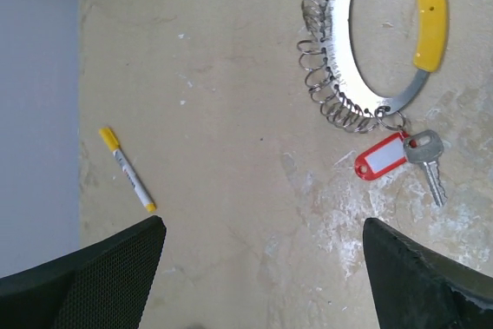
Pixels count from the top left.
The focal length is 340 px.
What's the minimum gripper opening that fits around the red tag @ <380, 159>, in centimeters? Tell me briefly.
The breadth of the red tag @ <380, 159> is about 2.1 cm.
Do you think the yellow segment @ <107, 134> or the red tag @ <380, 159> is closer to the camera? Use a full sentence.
Out of the yellow segment @ <107, 134> and the red tag @ <380, 159>, closest to the camera is the red tag.
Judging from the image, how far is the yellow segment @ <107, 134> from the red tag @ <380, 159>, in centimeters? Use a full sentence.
The real-world distance between the yellow segment @ <107, 134> and the red tag @ <380, 159> is approximately 35.6 cm.
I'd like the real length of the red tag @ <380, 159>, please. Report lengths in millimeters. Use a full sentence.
The true length of the red tag @ <380, 159>, not its pixel size, is 40 mm.
